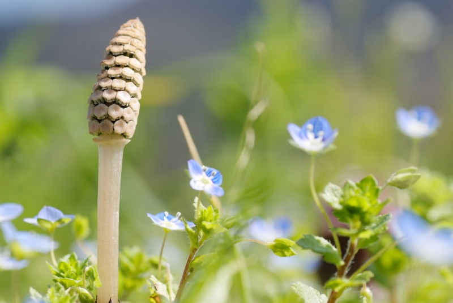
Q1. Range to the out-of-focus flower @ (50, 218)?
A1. 6.7 in

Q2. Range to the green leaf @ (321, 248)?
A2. 6.2 in

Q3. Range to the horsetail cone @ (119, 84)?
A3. 5.9 in

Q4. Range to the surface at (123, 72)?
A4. 6.0 in

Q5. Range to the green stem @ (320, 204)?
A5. 6.6 in

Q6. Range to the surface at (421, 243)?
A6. 7.2 in

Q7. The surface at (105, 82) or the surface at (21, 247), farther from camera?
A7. the surface at (21, 247)

